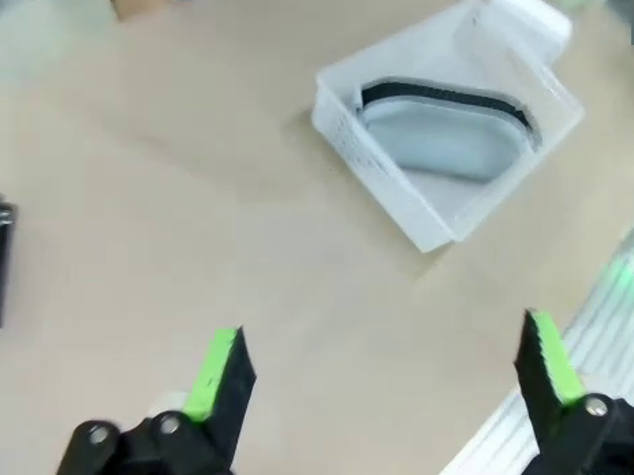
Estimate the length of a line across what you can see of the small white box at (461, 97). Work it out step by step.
True size ~ 21.4 cm
Opposite edges: (405, 30), (527, 174)
Apparent size = sqrt((527 - 405)**2 + (174 - 30)**2) = 189 px
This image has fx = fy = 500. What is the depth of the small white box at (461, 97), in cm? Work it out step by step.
Distance = focal length * true size / apparent size = 500 * 21.4 / 189 = 56.6 cm
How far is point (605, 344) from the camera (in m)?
0.711
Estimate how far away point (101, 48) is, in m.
0.501
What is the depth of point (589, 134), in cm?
69.0
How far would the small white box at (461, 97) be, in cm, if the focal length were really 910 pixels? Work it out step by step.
Distance = focal length * true size / apparent size = 910 * 21.4 / 189 = 103.0 cm
